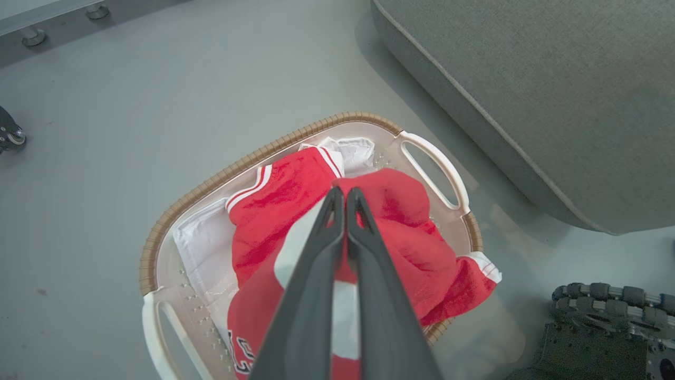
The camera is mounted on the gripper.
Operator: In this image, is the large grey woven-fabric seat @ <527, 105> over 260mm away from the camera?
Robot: yes
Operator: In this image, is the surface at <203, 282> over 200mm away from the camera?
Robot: yes
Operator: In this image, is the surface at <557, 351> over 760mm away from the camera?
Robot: no
